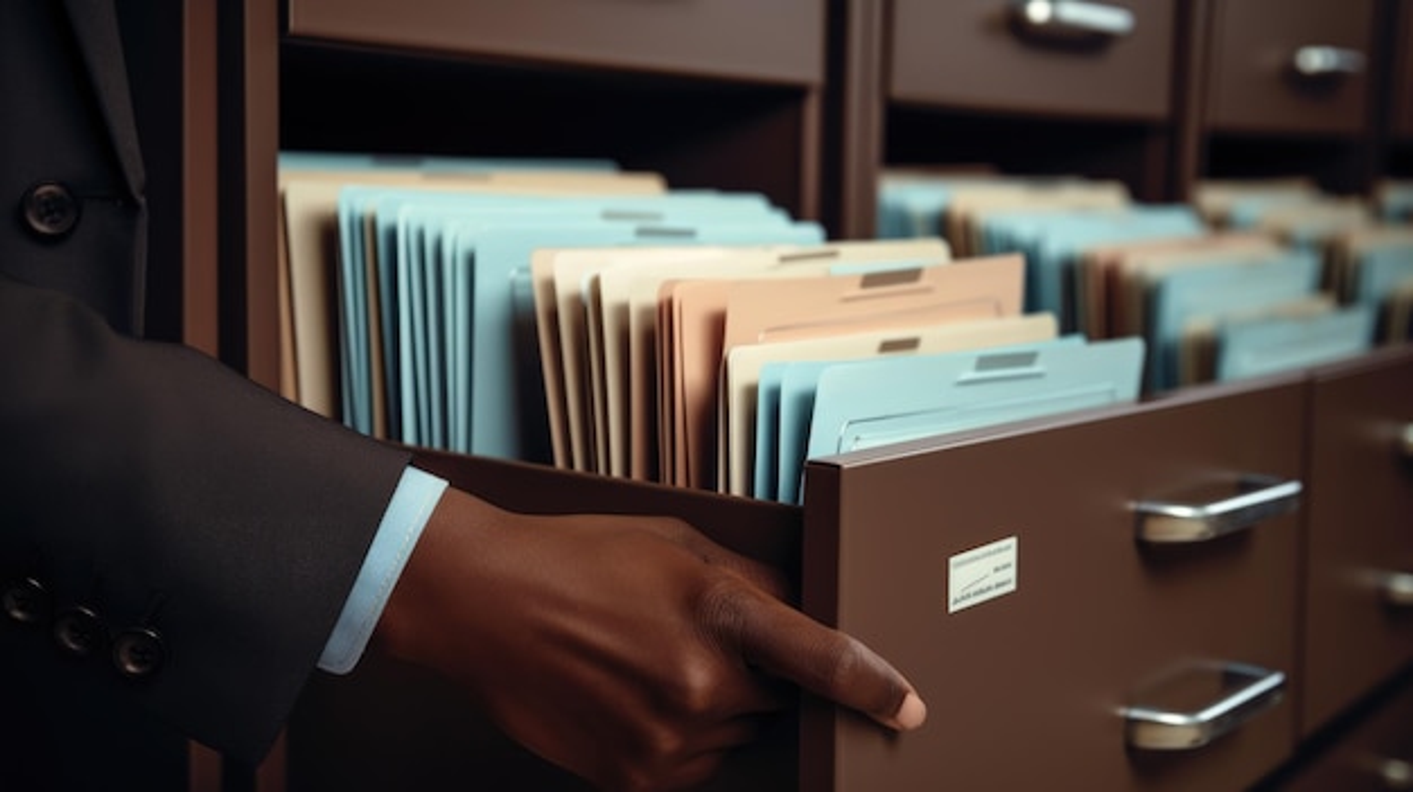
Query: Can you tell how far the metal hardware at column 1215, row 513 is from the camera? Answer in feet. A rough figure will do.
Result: 4
